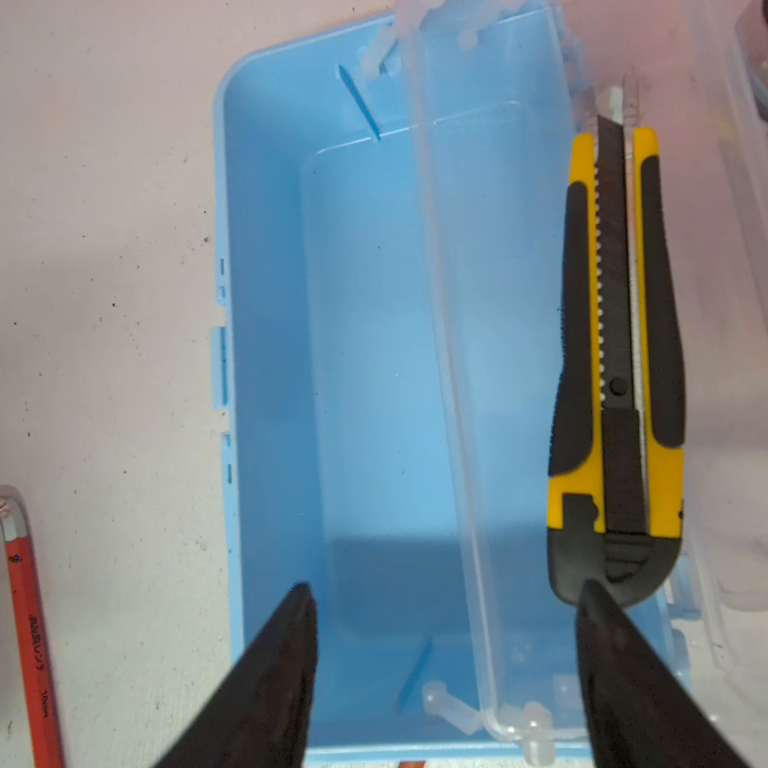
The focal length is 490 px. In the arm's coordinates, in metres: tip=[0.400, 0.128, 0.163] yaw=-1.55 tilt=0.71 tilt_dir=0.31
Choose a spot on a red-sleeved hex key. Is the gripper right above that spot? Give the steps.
Red-sleeved hex key: at (25, 622)
Going straight down, the gripper lands at: (506, 509)
Offset right in the picture ≈ -0.273 m
Offset up in the picture ≈ -0.064 m
Picture right, in the arm's axes = (cos(yaw), sin(yaw)) = (cos(-1.55), sin(-1.55)) = (0.021, -1.000)
Picture up, in the arm's axes = (-sin(yaw), cos(yaw)) = (1.000, 0.021)
Move = offset right × picture right + offset up × picture up = -0.273 × (0.021, -1.000) + (-0.064) × (1.000, 0.021) = (-0.070, 0.272) m
New position = tip + move = (0.400, 0.128) + (-0.070, 0.272) = (0.330, 0.400) m
Distance to move = √((-0.070)² + 0.272²) = 0.281 m
Lined up (within 0.02 m)? 0.281 ≥ 0.02, so no
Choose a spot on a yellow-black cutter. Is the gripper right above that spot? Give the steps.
Yellow-black cutter: at (613, 362)
Going straight down, the gripper lands at: (506, 509)
Offset right in the picture ≈ 0.043 m
Offset up in the picture ≈ 0.051 m
Picture right, in the arm's axes = (cos(yaw), sin(yaw)) = (cos(-1.55), sin(-1.55)) = (0.021, -1.000)
Picture up, in the arm's axes = (-sin(yaw), cos(yaw)) = (1.000, 0.021)
Move = offset right × picture right + offset up × picture up = 0.043 × (0.021, -1.000) + 0.051 × (1.000, 0.021) = (0.052, -0.042) m
New position = tip + move = (0.400, 0.128) + (0.052, -0.042) = (0.452, 0.086) m
Distance to move = √(0.052² + (-0.042)²) = 0.067 m
Lined up (within 0.02 m)? 0.067 ≥ 0.02, so no
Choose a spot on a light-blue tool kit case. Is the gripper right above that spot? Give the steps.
Light-blue tool kit case: at (356, 348)
Going straight down, the gripper lands at: (506, 509)
Offset right in the picture ≈ -0.078 m
Offset up in the picture ≈ 0.076 m
Picture right, in the arm's axes = (cos(yaw), sin(yaw)) = (cos(-1.55), sin(-1.55)) = (0.021, -1.000)
Picture up, in the arm's axes = (-sin(yaw), cos(yaw)) = (1.000, 0.021)
Move = offset right × picture right + offset up × picture up = -0.078 × (0.021, -1.000) + 0.076 × (1.000, 0.021) = (0.074, 0.080) m
New position = tip + move = (0.400, 0.128) + (0.074, 0.080) = (0.474, 0.208) m
Distance to move = √(0.074² + 0.080²) = 0.109 m
Lined up (within 0.02 m)? 0.109 ≥ 0.02, so no
